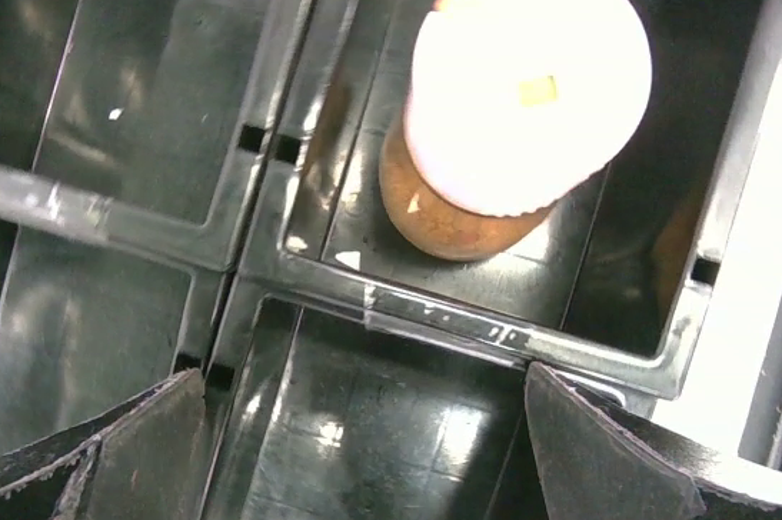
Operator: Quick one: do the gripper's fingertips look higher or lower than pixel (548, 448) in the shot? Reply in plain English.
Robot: The gripper's fingertips are higher in the shot.
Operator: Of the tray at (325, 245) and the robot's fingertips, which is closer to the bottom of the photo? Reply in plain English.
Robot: The robot's fingertips are closer to the bottom edge than the tray at (325, 245).
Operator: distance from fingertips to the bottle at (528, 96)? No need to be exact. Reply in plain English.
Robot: Around 0.08 meters, I'd say.
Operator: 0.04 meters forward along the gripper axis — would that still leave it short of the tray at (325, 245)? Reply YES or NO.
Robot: YES
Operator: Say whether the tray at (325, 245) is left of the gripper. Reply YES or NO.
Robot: YES
